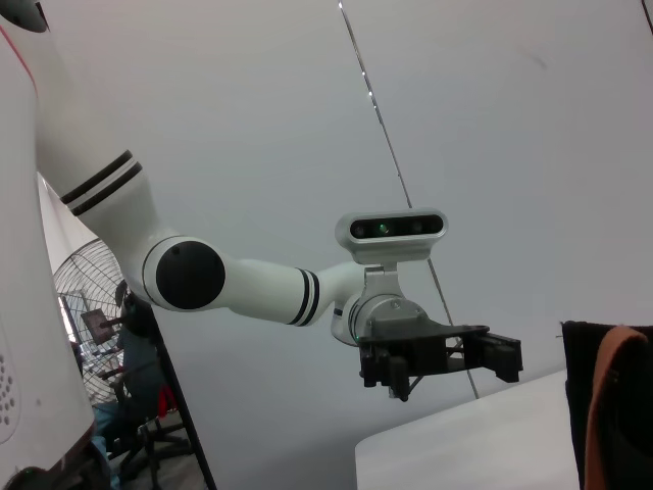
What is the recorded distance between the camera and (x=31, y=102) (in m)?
0.392

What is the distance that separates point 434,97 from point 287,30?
0.738 feet

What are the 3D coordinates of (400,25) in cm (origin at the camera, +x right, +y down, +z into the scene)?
(9.2, -30.6, 85.8)

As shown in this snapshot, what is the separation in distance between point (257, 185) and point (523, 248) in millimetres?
396

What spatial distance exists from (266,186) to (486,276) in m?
0.345

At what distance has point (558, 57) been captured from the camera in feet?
2.824

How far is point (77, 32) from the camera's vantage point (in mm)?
866

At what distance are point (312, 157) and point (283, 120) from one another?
0.217ft

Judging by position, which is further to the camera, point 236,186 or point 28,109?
point 236,186

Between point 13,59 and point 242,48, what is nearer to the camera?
point 13,59

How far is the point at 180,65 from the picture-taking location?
87.1 centimetres

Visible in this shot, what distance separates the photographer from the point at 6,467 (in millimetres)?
253

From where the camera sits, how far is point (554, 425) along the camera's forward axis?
758mm

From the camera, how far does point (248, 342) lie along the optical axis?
91.7 centimetres

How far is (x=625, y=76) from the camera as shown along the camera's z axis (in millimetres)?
861

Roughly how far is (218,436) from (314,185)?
1.327ft

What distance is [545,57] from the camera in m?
0.861

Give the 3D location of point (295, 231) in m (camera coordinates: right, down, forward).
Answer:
(-0.055, -0.022, 0.898)

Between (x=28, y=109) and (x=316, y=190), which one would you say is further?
(x=316, y=190)

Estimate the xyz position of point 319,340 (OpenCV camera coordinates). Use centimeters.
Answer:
(-2.0, 13.9, 91.5)

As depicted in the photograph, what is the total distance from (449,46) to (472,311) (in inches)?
14.93
